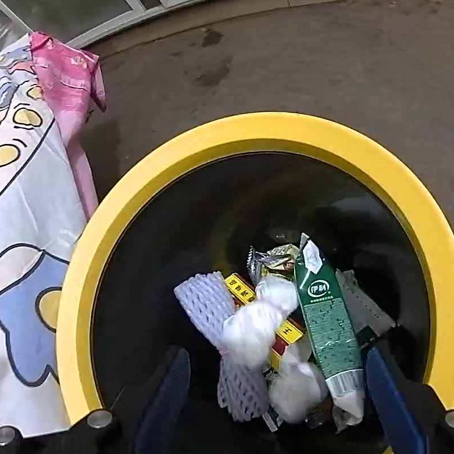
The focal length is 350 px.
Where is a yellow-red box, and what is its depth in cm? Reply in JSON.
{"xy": [242, 289], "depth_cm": 34.1}
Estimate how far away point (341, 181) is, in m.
0.22
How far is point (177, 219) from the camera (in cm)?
27.9
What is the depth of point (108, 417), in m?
0.07
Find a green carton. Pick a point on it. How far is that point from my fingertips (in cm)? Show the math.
Where the fingertips would meet: pixel (281, 357), depth ≈ 12.9 cm
Green carton: pixel (327, 323), depth ≈ 28.8 cm
Forward = object depth − fingertip depth = 28.8 − 12.9 = 15.9 cm
Right of the fingertips ≈ 4.0 cm
Down from the fingertips ≈ 1.6 cm
Distance = √(forward² + right² + down²) = √(15.9² + 4.0² + 1.6²) = 16.5 cm
